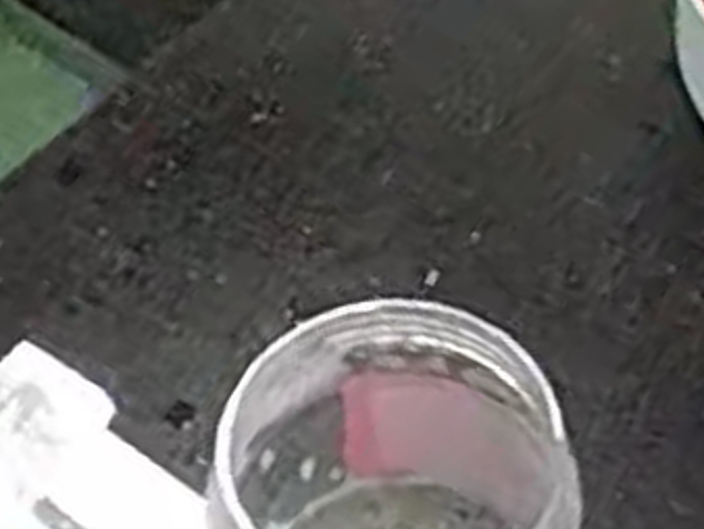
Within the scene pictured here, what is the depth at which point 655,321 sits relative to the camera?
0.56m

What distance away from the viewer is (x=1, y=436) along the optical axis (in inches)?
21.12

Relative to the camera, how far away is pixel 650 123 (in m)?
0.60

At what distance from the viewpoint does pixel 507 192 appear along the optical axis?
0.60m

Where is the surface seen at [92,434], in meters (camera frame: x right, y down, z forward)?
(-0.086, 0.056, 0.535)

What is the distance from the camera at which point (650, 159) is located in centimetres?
59.2

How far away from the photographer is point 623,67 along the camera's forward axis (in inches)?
24.65

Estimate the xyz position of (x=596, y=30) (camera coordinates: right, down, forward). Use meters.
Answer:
(0.102, -0.098, 0.641)

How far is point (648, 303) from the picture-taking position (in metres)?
0.56

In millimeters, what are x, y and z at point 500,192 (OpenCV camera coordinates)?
(57, -28, 595)

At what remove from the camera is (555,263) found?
1.882ft

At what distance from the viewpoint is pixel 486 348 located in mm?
403

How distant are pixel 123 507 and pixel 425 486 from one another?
99mm
